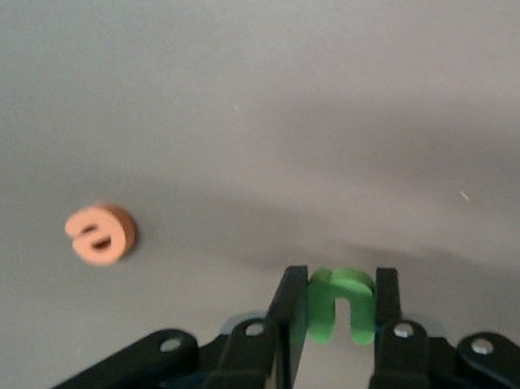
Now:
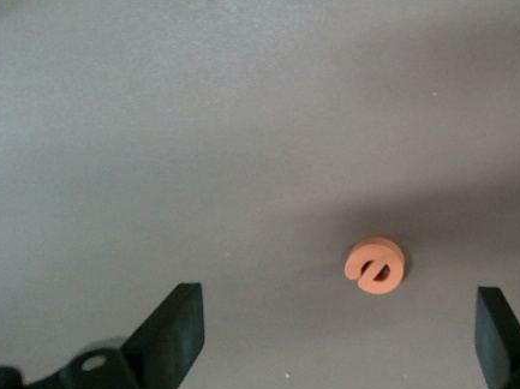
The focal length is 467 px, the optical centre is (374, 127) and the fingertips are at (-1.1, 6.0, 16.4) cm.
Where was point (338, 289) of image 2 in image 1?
[51, 238]
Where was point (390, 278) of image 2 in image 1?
[107, 252]
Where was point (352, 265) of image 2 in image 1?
[76, 222]
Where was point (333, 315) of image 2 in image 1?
[35, 260]
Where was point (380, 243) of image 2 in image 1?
[115, 214]
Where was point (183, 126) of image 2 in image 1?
out of view
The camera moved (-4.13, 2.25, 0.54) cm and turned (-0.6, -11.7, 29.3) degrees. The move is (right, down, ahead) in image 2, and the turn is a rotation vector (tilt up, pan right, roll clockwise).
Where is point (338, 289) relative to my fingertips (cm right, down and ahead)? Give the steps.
Match in image 1: (51, 238)
Lens distortion: small
With the camera's turn undone = (51, 238) rotated by (0.6, 11.7, -29.3) degrees = (255, 330)
Disparity in x = 255 − 338 = -83 px
Pixels from centre = 255 − 374 = -119 px
Depth = (focal length × move right − pixels from centre × move ahead) / disparity = (467 × (-4.13) − (-119) × 0.54) / (-83) = (-1928.71 − (-64.26)) / (-83) = -1864.45 / (-83) = 22.5 cm
Right of the camera = (x − centre x) × depth / focal length = (338 − 374) × 22.5 / 467 = -1.7 cm
Down from the camera = (y − centre y) × depth / focal length = (289 − 127) × 22.5 / 467 = 7.8 cm
From the fingertips = (right, down, depth) − fingertips = (-1.7, 7.8, 22.5) − (-1.1, 6.0, 16.4) = (-0.6, 1.8, 6.1) cm
Would the fingertips close on that exact spot? no
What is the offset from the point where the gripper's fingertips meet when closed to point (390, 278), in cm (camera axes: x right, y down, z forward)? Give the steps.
Match in image 1: (107, 252)
Lens distortion: small
With the camera's turn undone = (107, 252) rotated by (0.6, 11.7, -29.3) degrees = (303, 321)
Disparity in x = 303 − 390 = -87 px
Pixels from centre = 303 − 374 = -71 px
Depth = (focal length × move right − pixels from centre × move ahead) / disparity = (467 × (-4.13) − (-71) × 0.54) / (-87) = (-1928.71 − (-38.34)) / (-87) = -1890.37 / (-87) = 21.7 cm
Right of the camera = (x − centre x) × depth / focal length = (390 − 374) × 21.7 / 467 = 0.7 cm
Down from the camera = (y − centre y) × depth / focal length = (278 − 127) × 21.7 / 467 = 7.0 cm
From the fingertips = (right, down, depth) − fingertips = (0.7, 7.0, 21.7) − (-1.1, 6.0, 16.4) = (1.8, 1.0, 5.3) cm
Would the fingertips close on that exact spot? no
